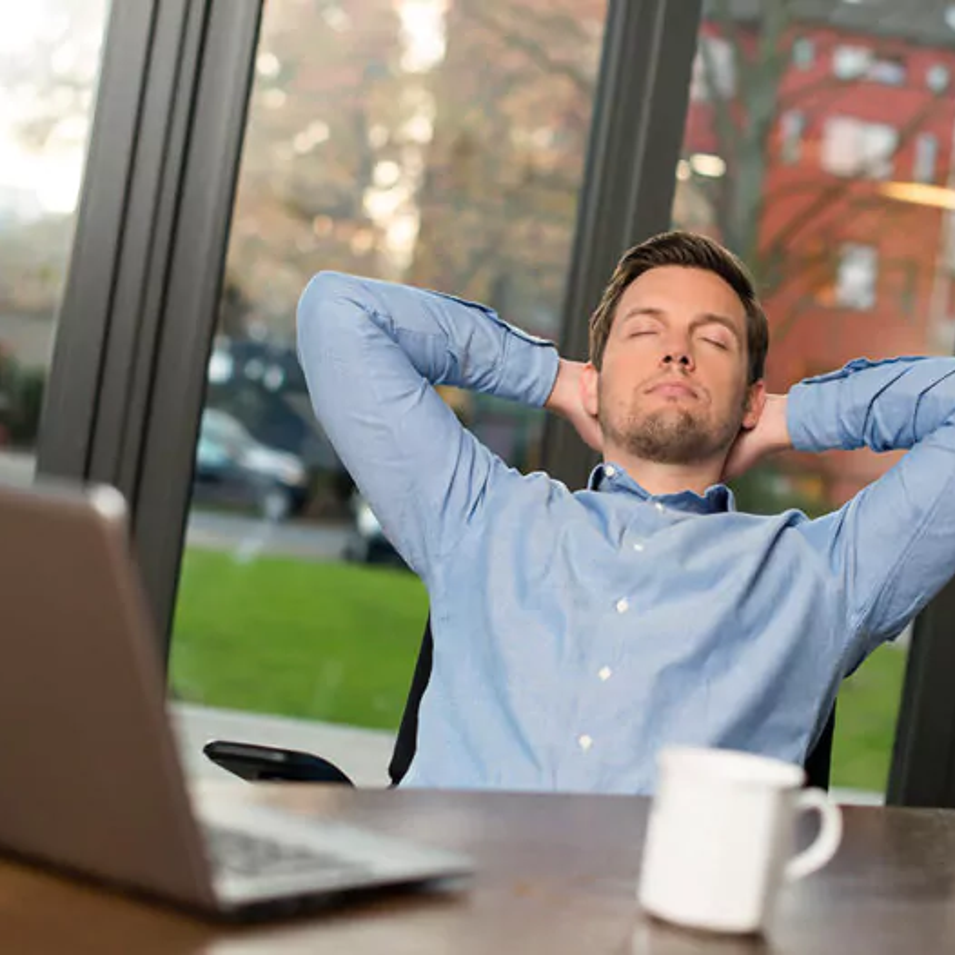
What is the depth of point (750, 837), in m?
0.945
